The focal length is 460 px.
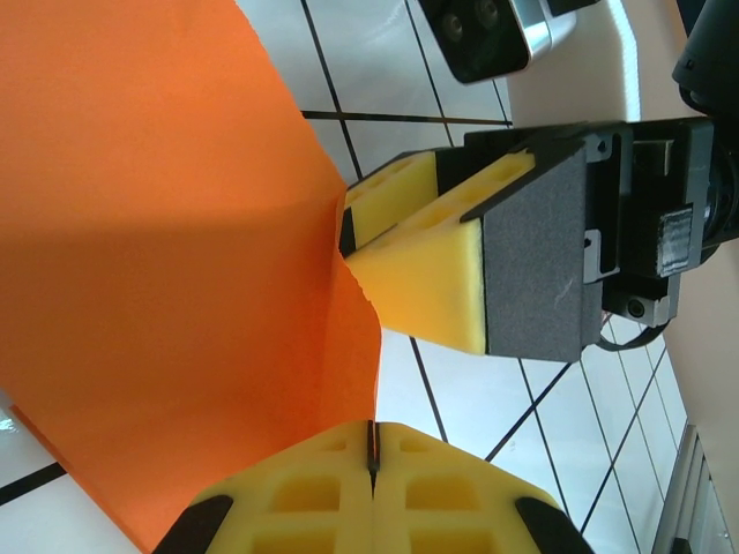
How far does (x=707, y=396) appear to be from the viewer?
1.968 feet

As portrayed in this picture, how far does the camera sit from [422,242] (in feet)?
0.363

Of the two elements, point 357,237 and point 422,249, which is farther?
point 357,237

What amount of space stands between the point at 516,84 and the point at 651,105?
1.739 feet

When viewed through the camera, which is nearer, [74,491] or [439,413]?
[74,491]

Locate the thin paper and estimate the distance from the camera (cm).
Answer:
(173, 231), 13.8 cm

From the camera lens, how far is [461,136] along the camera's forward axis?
1.029 feet

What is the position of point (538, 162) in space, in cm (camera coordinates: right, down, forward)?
(4.4, -3.1, 11.8)

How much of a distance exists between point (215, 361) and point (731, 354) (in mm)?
671

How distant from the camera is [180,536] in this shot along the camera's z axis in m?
0.055

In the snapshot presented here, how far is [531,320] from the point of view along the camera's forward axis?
11.9cm

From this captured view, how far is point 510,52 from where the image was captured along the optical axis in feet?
0.460

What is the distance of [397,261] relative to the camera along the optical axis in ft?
0.378

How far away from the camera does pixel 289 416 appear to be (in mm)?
155

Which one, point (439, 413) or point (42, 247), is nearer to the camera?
point (42, 247)

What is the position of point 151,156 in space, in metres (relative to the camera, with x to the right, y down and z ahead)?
(-0.065, -0.038, 0.138)

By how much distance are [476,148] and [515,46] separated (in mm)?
41

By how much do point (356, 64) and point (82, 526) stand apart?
23.2cm
